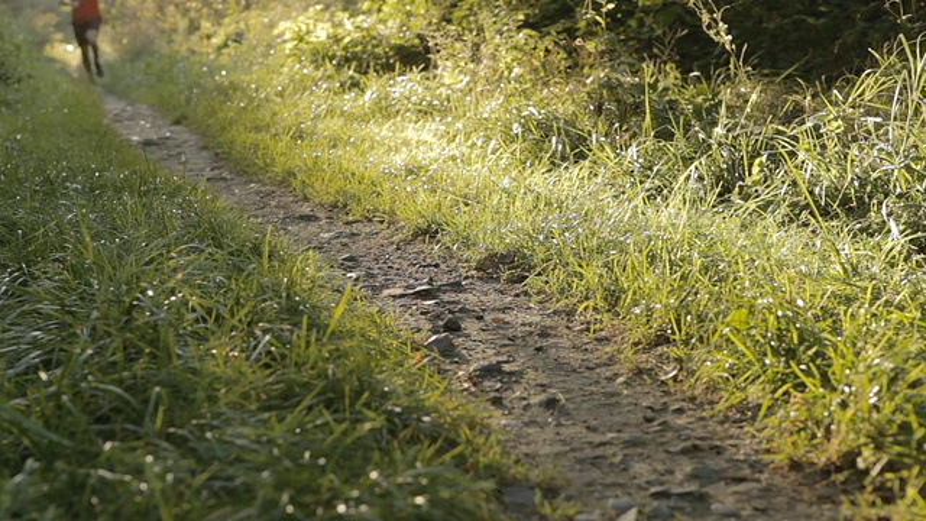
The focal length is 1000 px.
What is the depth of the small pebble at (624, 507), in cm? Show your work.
Endpoints: (611, 513), (636, 501)
Real span ~ 6.9 cm
Span in the image = sqrt((636 - 611)**2 + (513 - 501)**2) = 28 px
Distance = focal length * real span / span in the image = 1000 * 6.9 / 28 = 246.4 cm
